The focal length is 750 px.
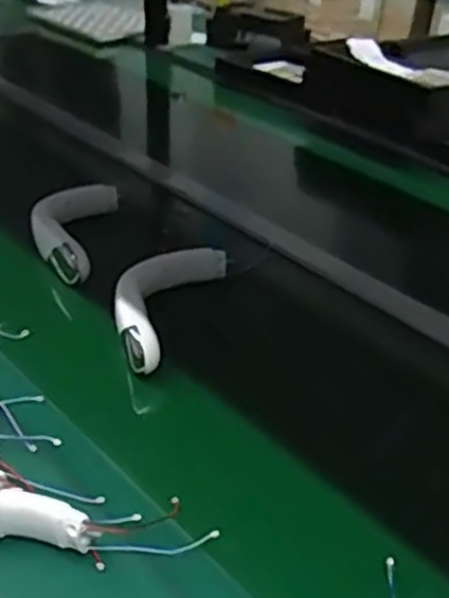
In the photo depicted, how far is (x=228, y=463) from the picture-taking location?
991 mm

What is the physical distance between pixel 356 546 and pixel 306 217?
0.823 meters

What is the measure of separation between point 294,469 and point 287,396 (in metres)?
0.105

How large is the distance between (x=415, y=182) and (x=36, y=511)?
1.032 meters

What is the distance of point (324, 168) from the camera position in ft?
5.061

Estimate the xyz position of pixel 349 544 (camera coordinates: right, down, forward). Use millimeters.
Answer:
(179, 349, 1017)

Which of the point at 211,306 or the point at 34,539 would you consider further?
the point at 211,306

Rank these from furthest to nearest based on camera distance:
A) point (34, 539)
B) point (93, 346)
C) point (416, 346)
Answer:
point (416, 346)
point (93, 346)
point (34, 539)

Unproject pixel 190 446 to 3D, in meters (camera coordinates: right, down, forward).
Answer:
(-0.045, 0.196, 0.974)

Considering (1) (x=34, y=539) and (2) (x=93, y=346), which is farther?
(2) (x=93, y=346)

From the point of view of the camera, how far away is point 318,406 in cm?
101.0

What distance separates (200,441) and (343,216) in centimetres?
81.4

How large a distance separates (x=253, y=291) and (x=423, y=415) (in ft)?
0.972

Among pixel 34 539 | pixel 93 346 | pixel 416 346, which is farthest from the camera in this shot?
pixel 416 346

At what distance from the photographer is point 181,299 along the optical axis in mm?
924

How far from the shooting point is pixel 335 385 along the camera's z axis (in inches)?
39.62

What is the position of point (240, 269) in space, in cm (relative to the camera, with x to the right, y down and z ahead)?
(2.2, -3.2, 96.6)

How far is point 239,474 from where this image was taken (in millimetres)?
997

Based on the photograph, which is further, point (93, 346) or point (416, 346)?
point (416, 346)

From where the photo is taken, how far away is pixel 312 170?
155.0cm

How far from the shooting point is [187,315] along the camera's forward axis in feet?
3.038

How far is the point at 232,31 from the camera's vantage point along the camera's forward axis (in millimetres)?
1956

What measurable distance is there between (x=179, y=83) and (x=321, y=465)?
1.198 meters
